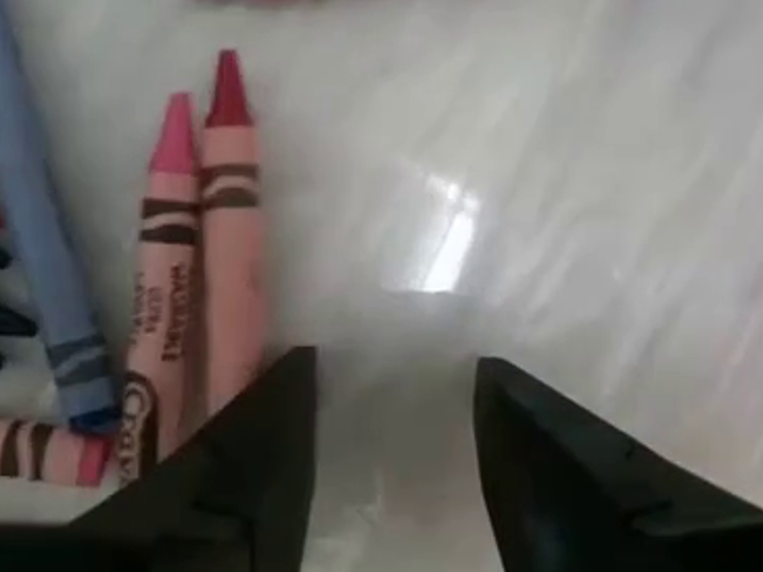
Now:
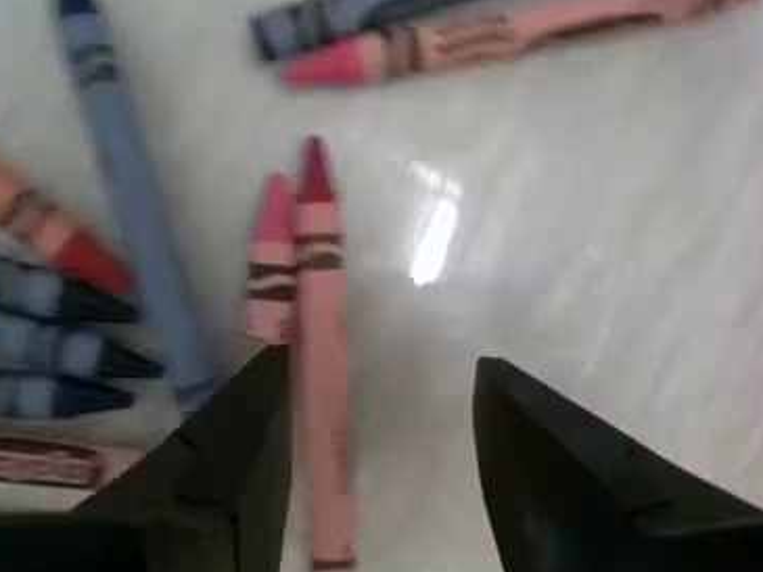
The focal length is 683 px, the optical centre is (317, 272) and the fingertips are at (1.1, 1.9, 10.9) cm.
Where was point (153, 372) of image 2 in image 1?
[24, 329]
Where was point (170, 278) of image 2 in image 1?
[45, 214]
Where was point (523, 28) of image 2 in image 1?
out of view
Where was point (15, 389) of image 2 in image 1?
out of view
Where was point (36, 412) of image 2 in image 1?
out of view
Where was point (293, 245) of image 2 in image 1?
[197, 178]
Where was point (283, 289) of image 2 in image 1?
[182, 230]
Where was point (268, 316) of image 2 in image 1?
[163, 262]
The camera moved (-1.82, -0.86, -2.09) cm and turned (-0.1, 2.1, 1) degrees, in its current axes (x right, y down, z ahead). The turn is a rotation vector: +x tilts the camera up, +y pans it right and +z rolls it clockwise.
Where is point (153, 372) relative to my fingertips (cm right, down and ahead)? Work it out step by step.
In image 1: (24, 329)
Lens distortion: small
With the camera's turn undone = (24, 329) rotated by (0.1, -2.1, -1) degrees = (-5, 334)
Shift in x = -5 - 153 = -158 px
Pixels from centre = -5 - 317 = -322 px
Depth = (focal length × move right - pixels from centre × move ahead) / shift = (683 × (-1.82) - (-322) × (-2.09)) / (-158) = (-1243.06 - 672.98) / (-158) = -1916.04 / (-158) = 12.1 cm
Right of the camera = (x - centre x) × depth / focal length = (153 - 317) × 12.1 / 683 = -2.9 cm
Down from the camera = (y - centre y) × depth / focal length = (372 - 272) × 12.1 / 683 = 1.8 cm
From the fingertips = (right, down, depth) - fingertips = (-2.9, 1.8, 12.1) - (1.1, 1.9, 10.9) = (-4.0, -0.1, 1.2) cm
Is that point where the fingertips would close? maybe
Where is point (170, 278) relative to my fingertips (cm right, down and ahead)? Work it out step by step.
In image 1: (45, 214)
Lens distortion: small
With the camera's turn undone = (45, 214) rotated by (0.1, -2.1, -1) degrees = (15, 217)
Shift in x = 15 - 170 = -155 px
Pixels from centre = 15 - 317 = -302 px
Depth = (focal length × move right - pixels from centre × move ahead) / shift = (683 × (-1.82) - (-302) × (-2.09)) / (-155) = (-1243.06 - 631.18) / (-155) = -1874.24 / (-155) = 12.1 cm
Right of the camera = (x - centre x) × depth / focal length = (170 - 317) × 12.1 / 683 = -2.6 cm
Down from the camera = (y - centre y) × depth / focal length = (278 - 272) × 12.1 / 683 = 0.1 cm
From the fingertips = (right, down, depth) - fingertips = (-2.6, 0.1, 12.1) - (1.1, 1.9, 10.9) = (-3.7, -1.8, 1.2) cm
Is that point where the fingertips would close? no
